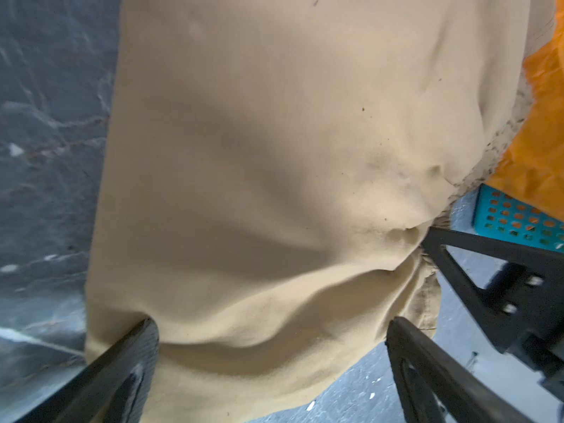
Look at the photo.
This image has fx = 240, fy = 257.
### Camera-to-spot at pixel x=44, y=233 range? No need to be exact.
3 in.

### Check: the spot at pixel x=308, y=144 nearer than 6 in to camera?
Yes.

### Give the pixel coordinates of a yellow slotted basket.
I can't tell, because I don't see any yellow slotted basket.

